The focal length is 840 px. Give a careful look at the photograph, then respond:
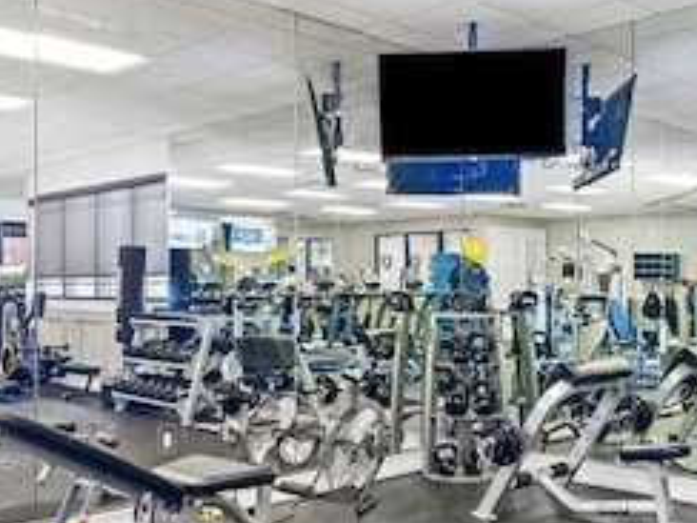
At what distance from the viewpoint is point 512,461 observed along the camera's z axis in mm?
4730

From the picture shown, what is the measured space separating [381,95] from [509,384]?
7.58 feet

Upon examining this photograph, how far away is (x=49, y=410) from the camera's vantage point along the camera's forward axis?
5161mm

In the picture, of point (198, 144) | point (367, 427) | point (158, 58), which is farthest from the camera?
point (198, 144)

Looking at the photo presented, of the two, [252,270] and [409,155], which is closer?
[409,155]

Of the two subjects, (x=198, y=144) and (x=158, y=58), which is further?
(x=198, y=144)

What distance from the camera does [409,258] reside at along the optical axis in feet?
21.0

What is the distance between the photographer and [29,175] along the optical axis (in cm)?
532

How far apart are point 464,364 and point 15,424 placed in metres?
3.45

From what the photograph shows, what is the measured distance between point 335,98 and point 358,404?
219cm

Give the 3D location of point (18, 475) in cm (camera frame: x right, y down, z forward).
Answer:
(-190, 125, 498)

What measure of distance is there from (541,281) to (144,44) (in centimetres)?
346

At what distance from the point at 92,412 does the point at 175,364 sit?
72 cm

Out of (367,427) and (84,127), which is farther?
(84,127)

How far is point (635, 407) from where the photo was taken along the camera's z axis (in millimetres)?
5052

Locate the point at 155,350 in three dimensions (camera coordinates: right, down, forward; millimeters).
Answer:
(-1411, 668, 6317)

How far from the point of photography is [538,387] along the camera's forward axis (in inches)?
242

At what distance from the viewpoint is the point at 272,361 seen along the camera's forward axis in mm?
5275

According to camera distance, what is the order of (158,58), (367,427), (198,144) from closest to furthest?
(367,427) < (158,58) < (198,144)

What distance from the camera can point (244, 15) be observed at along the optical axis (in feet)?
17.3

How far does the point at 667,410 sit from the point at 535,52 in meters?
2.57

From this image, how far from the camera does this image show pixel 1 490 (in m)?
4.85

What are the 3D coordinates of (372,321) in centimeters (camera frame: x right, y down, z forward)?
(21, 50, 680)
